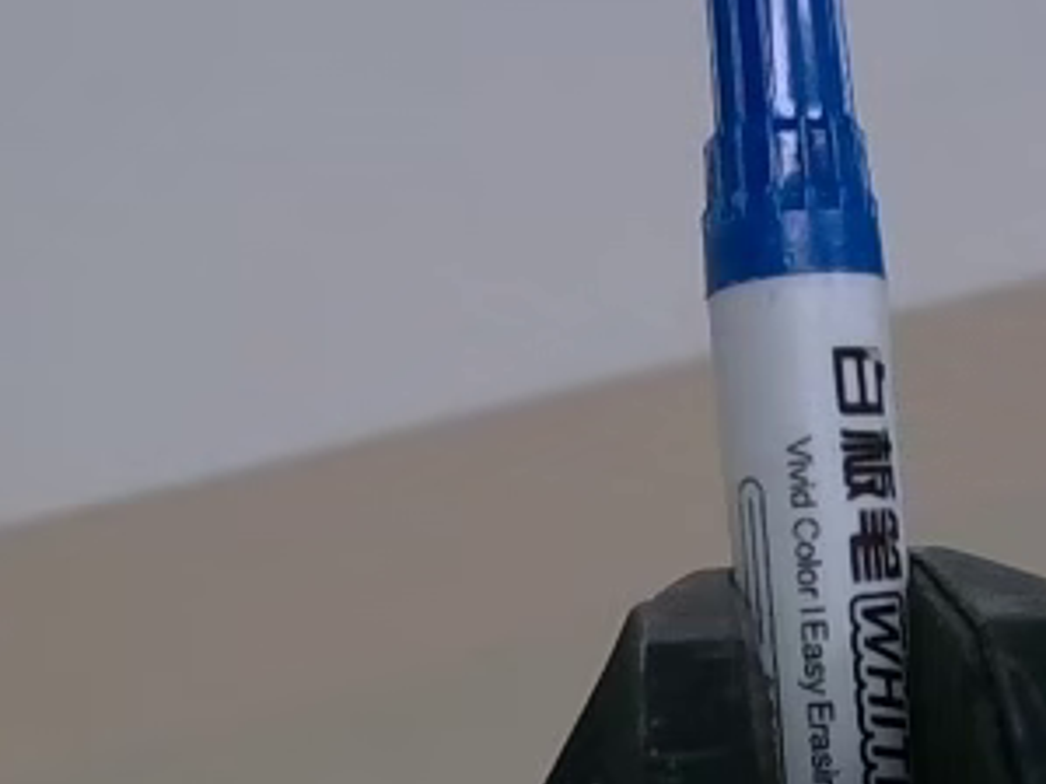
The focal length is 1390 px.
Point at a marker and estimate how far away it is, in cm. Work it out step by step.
Location: (792, 222)
Edge pixels: (736, 576), (907, 560)
Span in the image = √((907 - 736)² + (576 - 560)²) = 172 px
Actual span ≈ 1.2 cm
Depth = focal length × actual span / span in the image = 1390 × 1.2 / 172 = 9.7 cm
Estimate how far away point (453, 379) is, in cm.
60.2
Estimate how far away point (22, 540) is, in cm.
49.6
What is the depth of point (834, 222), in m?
0.096
